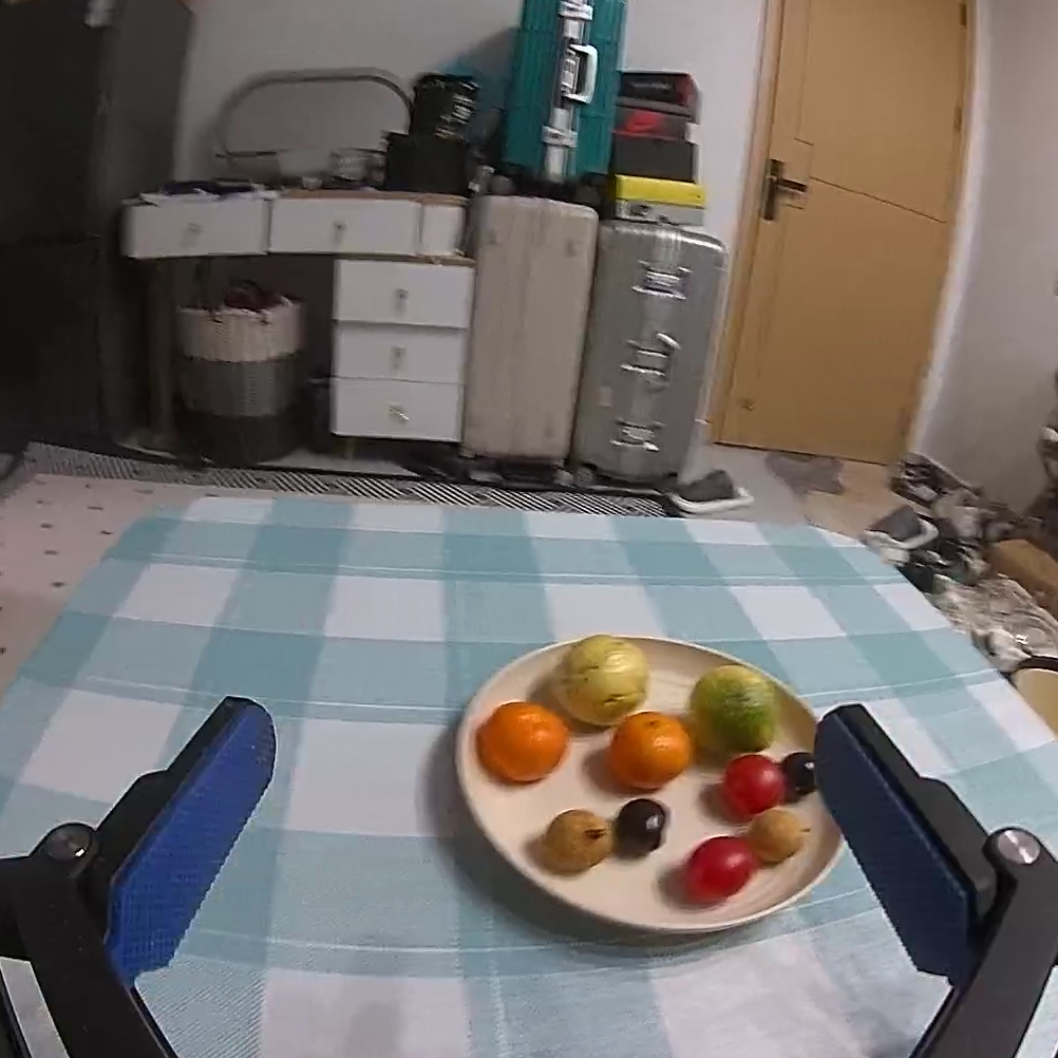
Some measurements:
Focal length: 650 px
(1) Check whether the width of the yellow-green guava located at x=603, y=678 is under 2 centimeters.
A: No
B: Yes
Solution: A: No
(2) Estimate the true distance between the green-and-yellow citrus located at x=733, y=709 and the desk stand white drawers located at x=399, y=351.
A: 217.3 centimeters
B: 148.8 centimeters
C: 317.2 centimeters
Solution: B: 148.8 centimeters
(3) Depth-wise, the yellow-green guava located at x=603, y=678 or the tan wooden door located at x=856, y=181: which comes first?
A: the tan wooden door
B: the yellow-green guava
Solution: B: the yellow-green guava
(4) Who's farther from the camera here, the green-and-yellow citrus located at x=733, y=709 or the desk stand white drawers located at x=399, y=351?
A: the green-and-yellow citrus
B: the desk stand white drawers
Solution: B: the desk stand white drawers
